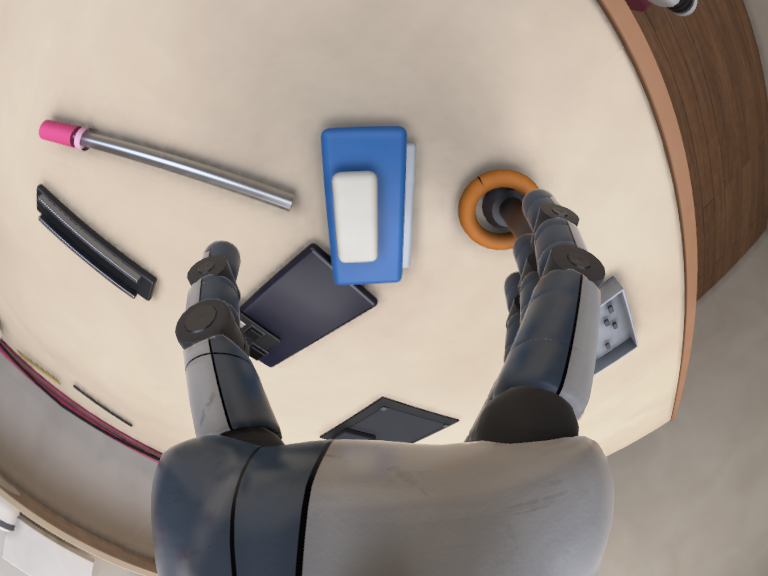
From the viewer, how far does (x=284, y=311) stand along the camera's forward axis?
244mm

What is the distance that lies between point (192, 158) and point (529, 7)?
235 millimetres

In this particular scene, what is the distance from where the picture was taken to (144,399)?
41.8cm

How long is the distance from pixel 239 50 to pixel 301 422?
1.479ft

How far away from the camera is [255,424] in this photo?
62 mm

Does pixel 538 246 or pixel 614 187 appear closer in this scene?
pixel 538 246

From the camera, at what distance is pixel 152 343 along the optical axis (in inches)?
11.69

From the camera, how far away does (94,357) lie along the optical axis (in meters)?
0.339

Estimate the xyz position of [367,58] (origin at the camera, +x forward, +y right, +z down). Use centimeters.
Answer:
(13.1, -0.9, -12.7)

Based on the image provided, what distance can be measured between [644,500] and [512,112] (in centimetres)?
232.0

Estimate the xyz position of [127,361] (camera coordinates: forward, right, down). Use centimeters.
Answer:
(33.3, -39.7, 11.4)

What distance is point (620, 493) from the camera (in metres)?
1.187

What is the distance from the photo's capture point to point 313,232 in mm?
205

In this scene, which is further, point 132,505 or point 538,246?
point 132,505

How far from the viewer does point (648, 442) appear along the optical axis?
1.237 meters

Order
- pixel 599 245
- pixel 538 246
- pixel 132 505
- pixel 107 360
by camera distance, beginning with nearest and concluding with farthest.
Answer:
pixel 538 246, pixel 599 245, pixel 107 360, pixel 132 505

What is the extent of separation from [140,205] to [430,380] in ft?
1.115

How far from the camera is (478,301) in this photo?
0.817 ft

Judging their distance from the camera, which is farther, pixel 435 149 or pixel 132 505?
pixel 132 505

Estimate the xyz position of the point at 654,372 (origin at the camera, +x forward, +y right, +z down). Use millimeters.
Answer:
(373, 496, 155)

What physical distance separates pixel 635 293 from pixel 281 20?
0.390 meters

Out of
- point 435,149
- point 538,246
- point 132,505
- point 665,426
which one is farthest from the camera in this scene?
point 665,426

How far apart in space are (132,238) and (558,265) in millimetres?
304
